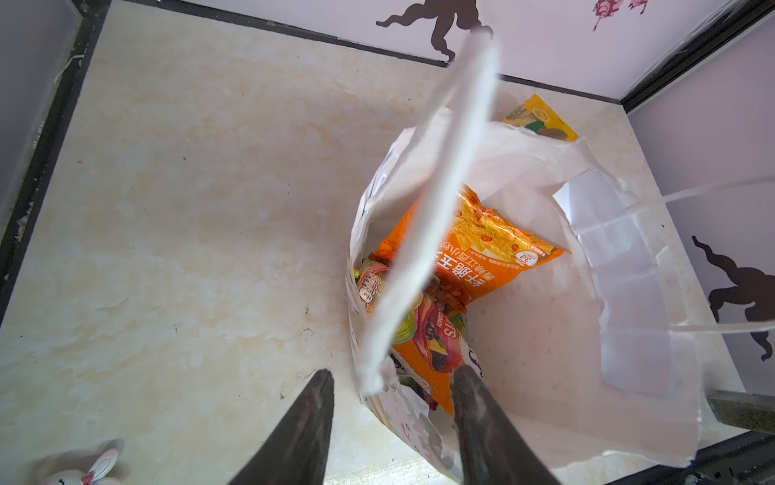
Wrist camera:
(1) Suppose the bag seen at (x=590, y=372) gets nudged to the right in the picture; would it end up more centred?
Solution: no
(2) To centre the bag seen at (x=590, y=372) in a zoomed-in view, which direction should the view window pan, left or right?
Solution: right
